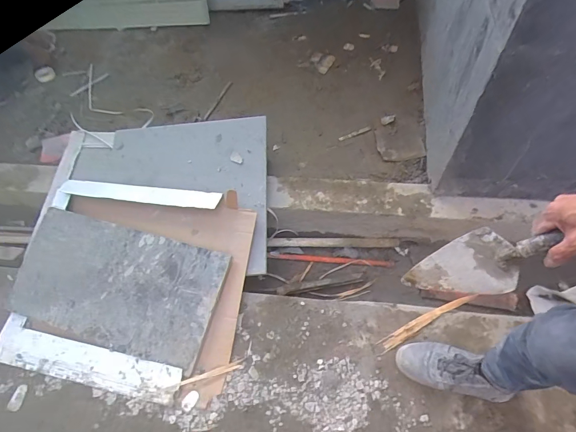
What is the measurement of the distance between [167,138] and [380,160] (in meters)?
0.824

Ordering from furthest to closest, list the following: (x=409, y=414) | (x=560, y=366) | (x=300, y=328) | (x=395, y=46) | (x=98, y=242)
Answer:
(x=395, y=46) → (x=98, y=242) → (x=300, y=328) → (x=409, y=414) → (x=560, y=366)

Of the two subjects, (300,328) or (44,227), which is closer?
(300,328)

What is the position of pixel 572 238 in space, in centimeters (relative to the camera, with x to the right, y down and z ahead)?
(39.3, 3.0, 48.1)

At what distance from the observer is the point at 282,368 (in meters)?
1.009

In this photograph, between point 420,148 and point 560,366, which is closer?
point 560,366

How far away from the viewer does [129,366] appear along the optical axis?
1.047 metres

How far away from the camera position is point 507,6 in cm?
70.4

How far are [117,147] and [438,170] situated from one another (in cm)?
119.7

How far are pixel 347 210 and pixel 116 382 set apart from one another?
2.974ft

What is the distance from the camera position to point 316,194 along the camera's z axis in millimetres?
1253

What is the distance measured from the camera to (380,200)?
1211 millimetres

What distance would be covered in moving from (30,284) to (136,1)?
192.8 cm

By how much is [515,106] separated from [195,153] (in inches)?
39.27

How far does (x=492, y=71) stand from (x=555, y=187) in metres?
0.546

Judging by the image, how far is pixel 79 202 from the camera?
123.7 centimetres

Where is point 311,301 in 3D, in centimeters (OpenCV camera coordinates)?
(7.5, 27.5, 111.5)

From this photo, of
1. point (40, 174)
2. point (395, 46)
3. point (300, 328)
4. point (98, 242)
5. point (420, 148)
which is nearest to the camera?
point (300, 328)

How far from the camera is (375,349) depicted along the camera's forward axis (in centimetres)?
100.9

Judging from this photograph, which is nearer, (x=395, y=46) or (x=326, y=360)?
(x=326, y=360)

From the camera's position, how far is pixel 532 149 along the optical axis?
93.2 cm

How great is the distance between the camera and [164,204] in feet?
3.841

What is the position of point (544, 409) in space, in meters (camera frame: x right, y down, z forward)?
(0.661, 0.498, 0.893)
